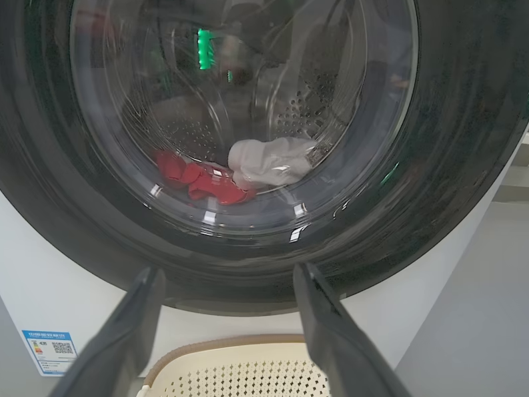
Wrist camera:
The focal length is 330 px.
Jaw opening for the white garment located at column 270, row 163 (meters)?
About 0.056m.
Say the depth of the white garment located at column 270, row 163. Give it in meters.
It's about 0.407m away.
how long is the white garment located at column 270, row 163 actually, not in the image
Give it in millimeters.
Somewhere around 98mm.
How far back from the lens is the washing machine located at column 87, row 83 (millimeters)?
It's 280mm away.
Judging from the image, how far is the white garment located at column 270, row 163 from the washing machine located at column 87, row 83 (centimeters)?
Estimated: 22.0cm.
